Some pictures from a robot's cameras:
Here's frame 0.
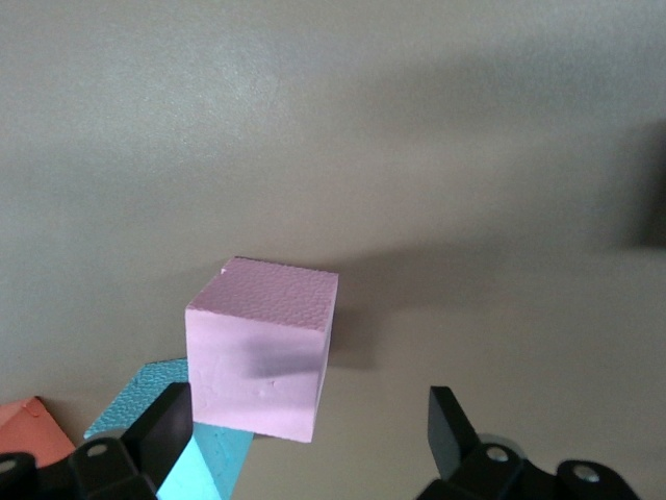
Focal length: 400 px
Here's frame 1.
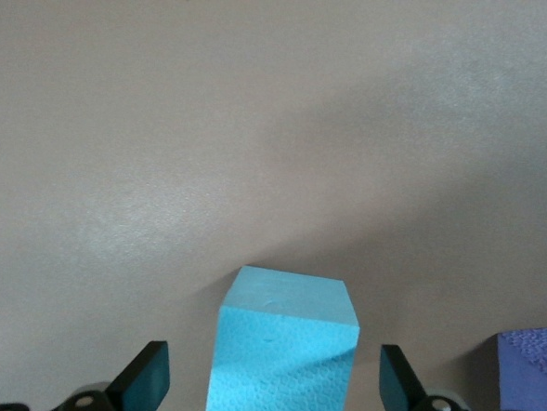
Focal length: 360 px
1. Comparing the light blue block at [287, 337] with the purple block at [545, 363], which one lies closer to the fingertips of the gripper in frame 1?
the light blue block
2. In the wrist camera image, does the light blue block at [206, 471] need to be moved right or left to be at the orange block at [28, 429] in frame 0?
left
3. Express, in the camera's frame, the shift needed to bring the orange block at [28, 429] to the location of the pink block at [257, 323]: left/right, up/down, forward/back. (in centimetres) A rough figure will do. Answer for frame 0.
17cm to the right; 9cm up; 10cm back
